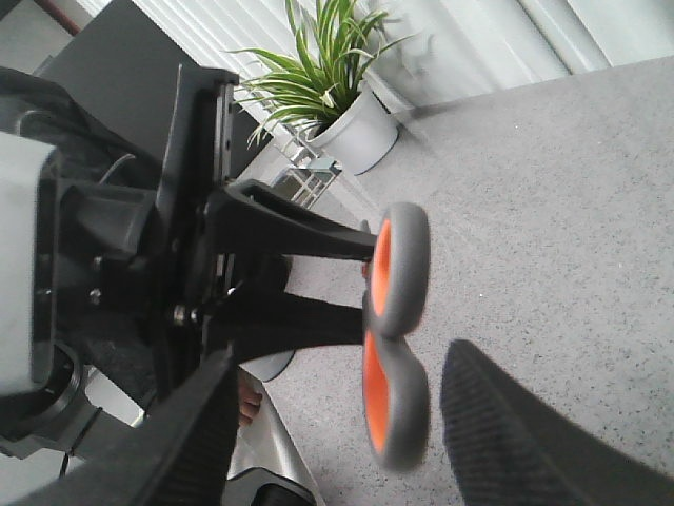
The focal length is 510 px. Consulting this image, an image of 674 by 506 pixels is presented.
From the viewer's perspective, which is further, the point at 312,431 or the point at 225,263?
the point at 312,431

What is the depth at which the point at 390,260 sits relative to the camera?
0.162m

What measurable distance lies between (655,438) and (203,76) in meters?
0.348

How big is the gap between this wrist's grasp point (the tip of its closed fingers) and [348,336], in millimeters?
117

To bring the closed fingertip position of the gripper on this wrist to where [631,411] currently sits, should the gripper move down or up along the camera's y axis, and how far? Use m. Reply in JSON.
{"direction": "down", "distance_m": 0.085}

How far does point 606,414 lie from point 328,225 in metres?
0.272

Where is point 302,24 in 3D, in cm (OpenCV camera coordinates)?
(-8.1, -45.9, 109.7)

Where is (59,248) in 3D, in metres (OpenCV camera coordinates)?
(-0.100, 0.002, 0.184)

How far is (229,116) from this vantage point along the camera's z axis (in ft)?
0.701

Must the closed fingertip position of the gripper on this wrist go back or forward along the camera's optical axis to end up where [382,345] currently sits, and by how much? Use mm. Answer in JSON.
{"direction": "forward", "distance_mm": 40}

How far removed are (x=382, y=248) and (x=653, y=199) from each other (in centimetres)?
41.1

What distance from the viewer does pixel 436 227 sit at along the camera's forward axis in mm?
743

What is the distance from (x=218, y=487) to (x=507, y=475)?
51 millimetres

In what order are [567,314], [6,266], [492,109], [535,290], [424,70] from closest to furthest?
[6,266], [567,314], [535,290], [492,109], [424,70]

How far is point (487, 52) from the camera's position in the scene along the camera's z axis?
858 mm

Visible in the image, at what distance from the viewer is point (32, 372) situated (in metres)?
0.170

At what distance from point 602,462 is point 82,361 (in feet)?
1.591

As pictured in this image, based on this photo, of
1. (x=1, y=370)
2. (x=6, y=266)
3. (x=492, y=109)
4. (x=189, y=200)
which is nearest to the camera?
(x=6, y=266)

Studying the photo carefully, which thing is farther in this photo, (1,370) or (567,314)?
(567,314)

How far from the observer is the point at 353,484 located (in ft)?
1.675

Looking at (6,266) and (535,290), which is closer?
(6,266)

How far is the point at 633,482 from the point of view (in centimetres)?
6.2

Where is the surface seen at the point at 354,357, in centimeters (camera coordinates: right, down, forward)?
(1.7, 15.0, 66.8)

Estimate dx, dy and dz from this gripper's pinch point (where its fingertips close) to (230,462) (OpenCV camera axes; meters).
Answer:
(-0.023, 0.011, -0.015)

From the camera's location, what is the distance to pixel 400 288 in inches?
6.09

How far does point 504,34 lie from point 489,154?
18.7 cm

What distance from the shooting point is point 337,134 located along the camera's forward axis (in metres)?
1.105
